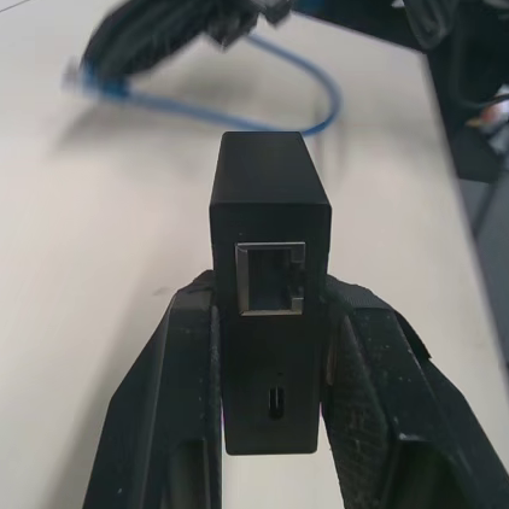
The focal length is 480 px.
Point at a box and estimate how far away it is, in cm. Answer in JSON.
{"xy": [269, 234], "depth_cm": 7.8}
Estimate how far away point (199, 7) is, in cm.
23.1
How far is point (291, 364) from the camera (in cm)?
8.5
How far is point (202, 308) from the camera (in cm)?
7.7
